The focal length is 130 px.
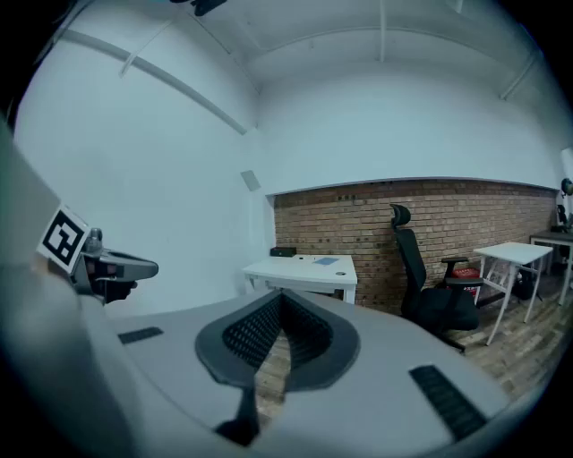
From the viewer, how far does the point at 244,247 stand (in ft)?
4.33

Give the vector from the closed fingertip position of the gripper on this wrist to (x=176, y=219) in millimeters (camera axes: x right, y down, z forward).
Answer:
(-692, -86, 624)

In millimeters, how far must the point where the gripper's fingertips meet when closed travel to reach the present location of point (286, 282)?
816

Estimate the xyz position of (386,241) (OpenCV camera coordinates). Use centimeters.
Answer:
(94.9, 15.4, 108.8)

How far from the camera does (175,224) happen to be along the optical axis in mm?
718

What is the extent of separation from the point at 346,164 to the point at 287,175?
572 mm

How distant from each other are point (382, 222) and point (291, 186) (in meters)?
0.95

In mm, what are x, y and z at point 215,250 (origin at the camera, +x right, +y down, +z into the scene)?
(-558, 210, 993)

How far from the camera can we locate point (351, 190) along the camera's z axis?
4.024 feet

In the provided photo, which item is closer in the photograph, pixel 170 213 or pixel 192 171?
pixel 170 213

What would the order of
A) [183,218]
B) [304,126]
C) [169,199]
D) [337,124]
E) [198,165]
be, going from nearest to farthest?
[169,199], [183,218], [198,165], [337,124], [304,126]

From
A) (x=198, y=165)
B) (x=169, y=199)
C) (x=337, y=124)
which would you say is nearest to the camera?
(x=169, y=199)

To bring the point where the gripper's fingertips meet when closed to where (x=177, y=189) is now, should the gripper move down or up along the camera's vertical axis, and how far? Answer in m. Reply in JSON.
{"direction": "up", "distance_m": 0.288}

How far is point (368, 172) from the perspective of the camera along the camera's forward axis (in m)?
1.03

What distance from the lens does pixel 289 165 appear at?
1.31m

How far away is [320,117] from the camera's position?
3.817ft

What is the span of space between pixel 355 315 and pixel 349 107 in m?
1.70

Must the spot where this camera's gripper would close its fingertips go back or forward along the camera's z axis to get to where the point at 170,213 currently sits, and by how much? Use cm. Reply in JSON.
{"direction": "forward", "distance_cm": 58.6}

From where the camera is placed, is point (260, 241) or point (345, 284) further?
point (260, 241)

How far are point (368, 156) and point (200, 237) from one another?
5.056ft

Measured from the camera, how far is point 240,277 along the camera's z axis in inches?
47.90

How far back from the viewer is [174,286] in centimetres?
66.1

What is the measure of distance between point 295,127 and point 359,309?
5.362 ft

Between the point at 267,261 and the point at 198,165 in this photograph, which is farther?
the point at 267,261

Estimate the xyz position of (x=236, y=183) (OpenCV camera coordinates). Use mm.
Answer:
(-480, -405, 1258)

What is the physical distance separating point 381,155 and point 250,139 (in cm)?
133.4

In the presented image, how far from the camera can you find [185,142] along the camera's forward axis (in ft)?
2.48
